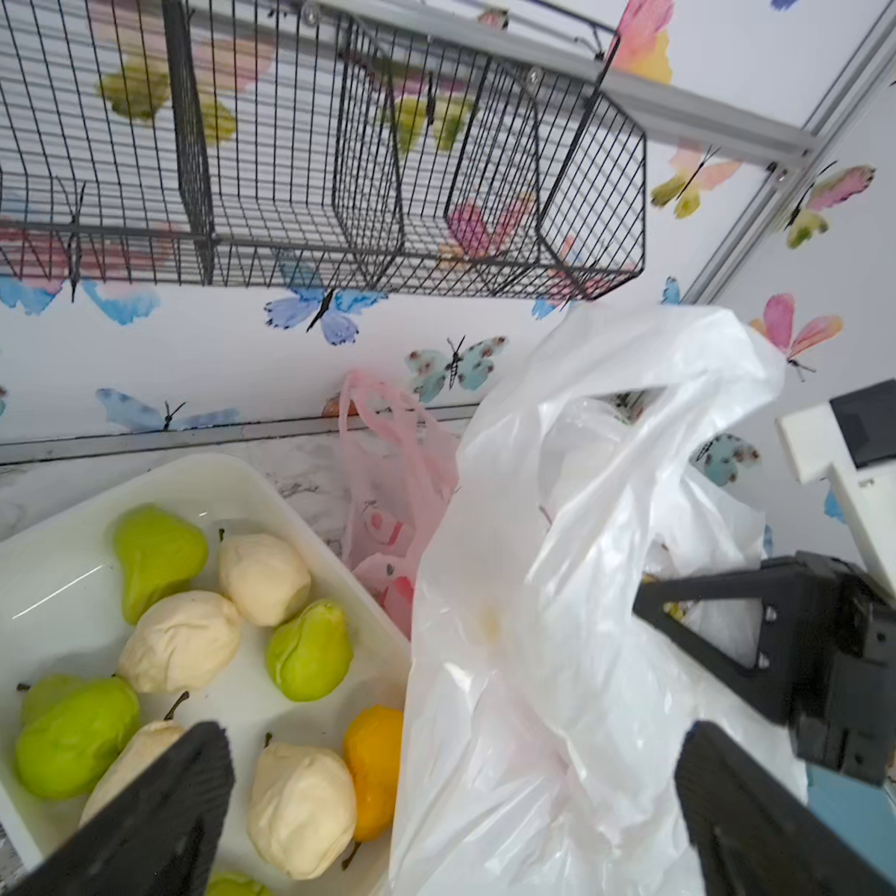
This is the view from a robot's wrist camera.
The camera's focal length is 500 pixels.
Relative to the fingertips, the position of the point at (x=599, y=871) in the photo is lower.
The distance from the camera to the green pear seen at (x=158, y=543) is 0.41 metres.
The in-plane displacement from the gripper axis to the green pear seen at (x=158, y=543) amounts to 0.24 metres to the left and 0.16 metres down.
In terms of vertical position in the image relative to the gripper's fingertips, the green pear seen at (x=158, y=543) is further up.
